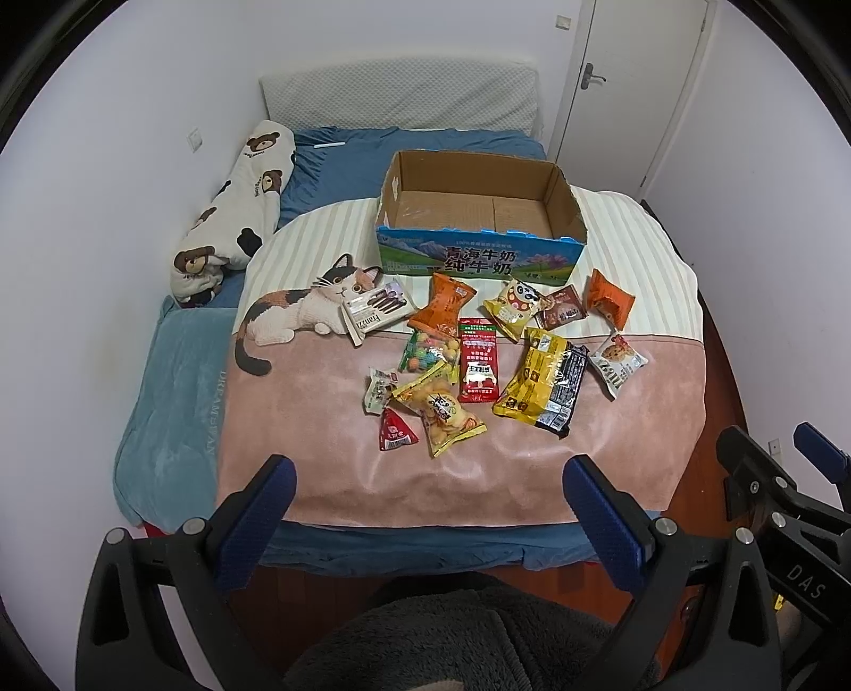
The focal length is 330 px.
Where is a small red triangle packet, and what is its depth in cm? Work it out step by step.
Position in the image: (395, 432)
Edge pixels: (388, 407), (400, 447)
Size in pixels = √((400 - 388)² + (447 - 407)²) = 42 px
Actual size ≈ 6.3 cm
Distance from the camera = focal length · actual size / size in pixels = 330 · 6.3 / 42 = 49.5 cm
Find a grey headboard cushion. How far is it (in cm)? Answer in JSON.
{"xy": [399, 101], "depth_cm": 130.5}
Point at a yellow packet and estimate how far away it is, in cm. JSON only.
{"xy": [535, 375], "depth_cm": 50.1}
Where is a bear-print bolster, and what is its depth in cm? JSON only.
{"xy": [234, 213], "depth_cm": 97.8}
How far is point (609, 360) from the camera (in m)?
0.498
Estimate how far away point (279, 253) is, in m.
0.616
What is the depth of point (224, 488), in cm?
42.4
